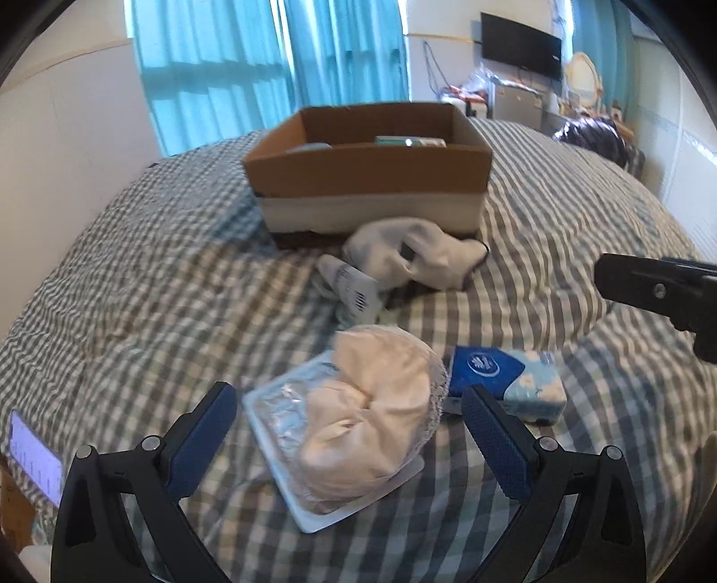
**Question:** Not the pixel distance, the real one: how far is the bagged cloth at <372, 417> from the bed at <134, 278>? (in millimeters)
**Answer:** 339

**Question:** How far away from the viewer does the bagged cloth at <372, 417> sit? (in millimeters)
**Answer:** 118

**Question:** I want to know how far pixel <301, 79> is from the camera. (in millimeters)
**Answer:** 1658

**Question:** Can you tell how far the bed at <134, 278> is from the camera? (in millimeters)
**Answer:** 277

